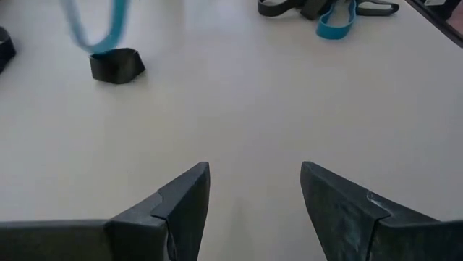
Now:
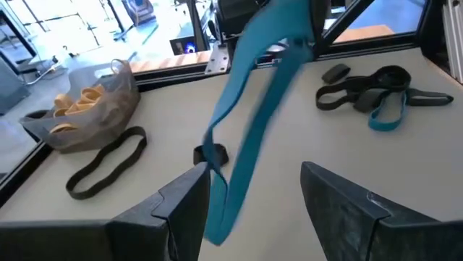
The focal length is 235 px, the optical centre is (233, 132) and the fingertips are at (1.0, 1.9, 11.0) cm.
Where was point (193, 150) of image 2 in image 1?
[89, 57]
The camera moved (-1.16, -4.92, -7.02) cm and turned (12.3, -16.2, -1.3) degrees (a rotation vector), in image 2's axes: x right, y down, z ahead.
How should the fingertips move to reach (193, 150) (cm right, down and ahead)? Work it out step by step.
Match in image 1: (89, 57)
Lens distortion: small
Without the rotation = (89, 57) rotated by (-12.3, 16.2, 1.3) degrees = (174, 113)
Parallax in y = 113 − 150 = -37 px
Pixels from centre = 113 − 132 = -19 px
Depth = (focal length × move down − pixels from centre × move ahead) / parallax = (235 × (-4.92) − (-19) × (-7.02)) / (-37) = (-1156.2 − 133.38) / (-37) = -1289.58 / (-37) = 34.9 cm
Right of the camera = (x − centre x) × depth / focal length = (193 − 233) × 34.9 / 235 = -5.9 cm
Down from the camera = (y − centre y) × depth / focal length = (150 − 132) × 34.9 / 235 = 2.7 cm
From the fingertips = (right, down, depth) − fingertips = (-5.9, 2.7, 34.9) − (1.0, 1.9, 11.0) = (-6.9, 0.8, 23.9) cm
Is that point where the fingertips would close? no
